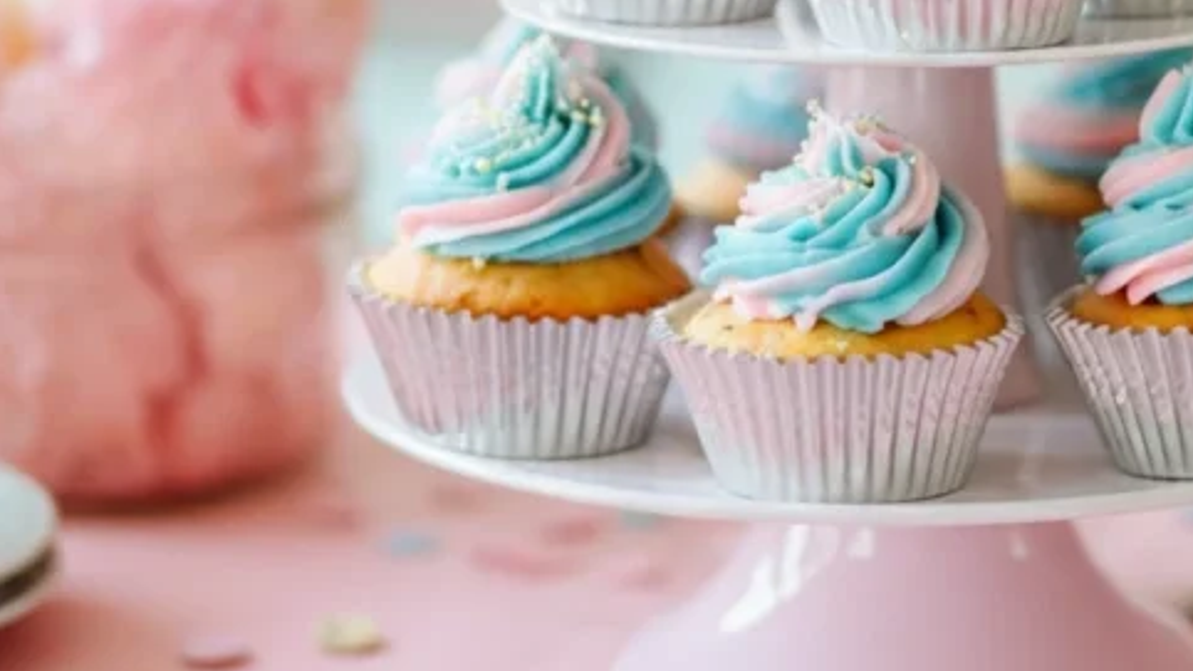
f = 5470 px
1. For the log: distance between the glass jar near (107,323) and the white pleated cupcake liner near (840,417) in centimeters?
25
2. For the log: distance between the spot at (43,16) and the tiered cupcake stand near (936,570) in centimeters?
27
3. For the log: distance between the spot at (241,642) and the spot at (639,417) in centimeters?
11
4. Estimate how far from the lens the tiered cupcake stand is. (Unit: centimeters)
111
5. Find the distance between the glass jar and the camera. (Unit: centimeters)
124
6. What's the camera depth reading for the white pleated cupcake liner near (840,417) in centimeters?
106
7. Camera distance of the spot at (248,263) in centimeters?
125
